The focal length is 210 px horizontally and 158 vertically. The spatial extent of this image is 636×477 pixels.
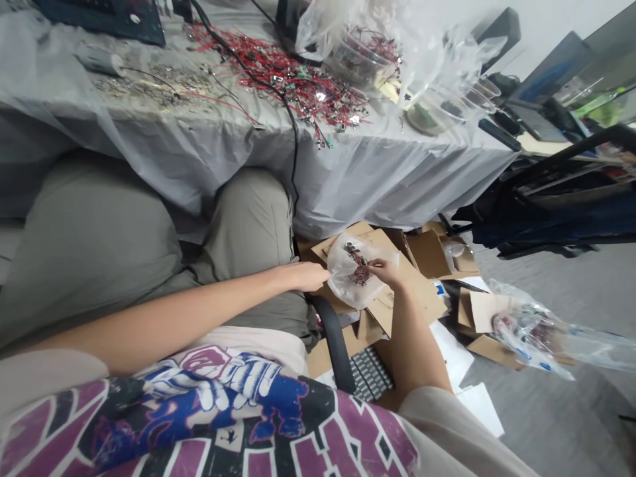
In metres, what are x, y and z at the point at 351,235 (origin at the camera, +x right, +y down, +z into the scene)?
(0.134, -0.017, 0.834)

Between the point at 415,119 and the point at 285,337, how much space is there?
0.62 m

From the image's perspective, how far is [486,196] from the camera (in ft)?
3.03

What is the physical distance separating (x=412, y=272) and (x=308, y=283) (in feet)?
2.06

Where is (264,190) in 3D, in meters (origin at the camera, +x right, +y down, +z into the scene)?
(-0.110, -0.132, 0.434)

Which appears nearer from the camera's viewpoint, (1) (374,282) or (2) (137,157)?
(2) (137,157)

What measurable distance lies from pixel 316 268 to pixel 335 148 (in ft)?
0.99

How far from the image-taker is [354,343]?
79.0 centimetres

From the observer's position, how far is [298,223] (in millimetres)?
748

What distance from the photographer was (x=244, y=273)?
364mm

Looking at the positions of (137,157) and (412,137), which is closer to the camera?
(137,157)

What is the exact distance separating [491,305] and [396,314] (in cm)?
106.1

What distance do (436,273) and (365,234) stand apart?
1.642 ft

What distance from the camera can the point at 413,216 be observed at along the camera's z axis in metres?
0.87

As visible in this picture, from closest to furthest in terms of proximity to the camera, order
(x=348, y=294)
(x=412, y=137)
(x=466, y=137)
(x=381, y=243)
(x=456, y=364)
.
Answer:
(x=412, y=137), (x=466, y=137), (x=348, y=294), (x=381, y=243), (x=456, y=364)

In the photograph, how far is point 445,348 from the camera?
105.8cm

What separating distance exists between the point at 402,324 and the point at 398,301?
7.3 cm

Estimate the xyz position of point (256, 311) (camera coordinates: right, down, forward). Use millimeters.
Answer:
(-102, 159, 348)

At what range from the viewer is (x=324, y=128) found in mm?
339

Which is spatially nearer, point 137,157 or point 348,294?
point 137,157

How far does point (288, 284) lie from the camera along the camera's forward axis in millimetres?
350

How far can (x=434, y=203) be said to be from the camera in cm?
80.8

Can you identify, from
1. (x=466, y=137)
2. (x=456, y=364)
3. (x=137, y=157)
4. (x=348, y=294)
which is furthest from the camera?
(x=456, y=364)
